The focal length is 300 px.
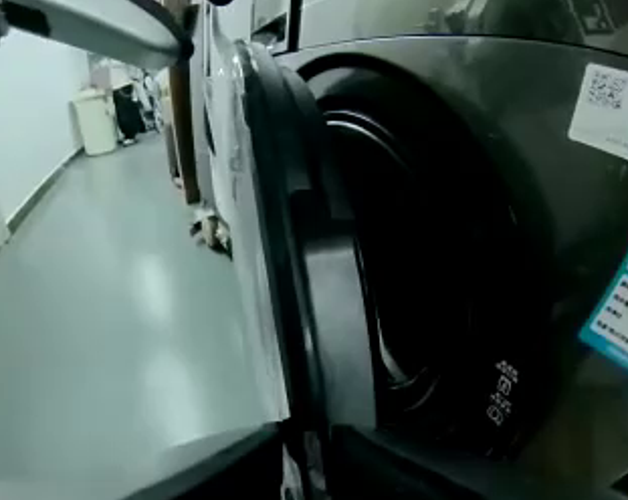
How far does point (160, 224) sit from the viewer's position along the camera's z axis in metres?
1.651

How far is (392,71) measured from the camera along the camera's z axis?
0.590 ft

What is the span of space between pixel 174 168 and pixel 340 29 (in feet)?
7.173

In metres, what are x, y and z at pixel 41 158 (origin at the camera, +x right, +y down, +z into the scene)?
(-2.422, -0.871, 2.132)

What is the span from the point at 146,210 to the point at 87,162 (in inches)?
80.48

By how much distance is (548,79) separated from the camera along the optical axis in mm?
102

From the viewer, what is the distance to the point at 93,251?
142.4 centimetres

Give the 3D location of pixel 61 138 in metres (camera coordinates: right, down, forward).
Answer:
(-2.693, -1.259, 2.630)

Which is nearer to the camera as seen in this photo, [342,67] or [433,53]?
[433,53]

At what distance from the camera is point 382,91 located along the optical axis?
19.5cm

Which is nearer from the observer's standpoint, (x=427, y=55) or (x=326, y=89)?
(x=427, y=55)

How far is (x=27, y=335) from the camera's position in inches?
35.56

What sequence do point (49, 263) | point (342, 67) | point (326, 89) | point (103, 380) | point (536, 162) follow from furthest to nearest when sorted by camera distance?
point (49, 263) → point (103, 380) → point (326, 89) → point (342, 67) → point (536, 162)

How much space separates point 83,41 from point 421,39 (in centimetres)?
16.6

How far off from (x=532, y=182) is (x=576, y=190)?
2.1cm

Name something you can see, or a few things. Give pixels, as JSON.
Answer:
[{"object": "white sticker", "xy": [622, 115]}]

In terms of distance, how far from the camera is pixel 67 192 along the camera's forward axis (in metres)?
2.177

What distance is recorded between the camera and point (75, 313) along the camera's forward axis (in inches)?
40.64
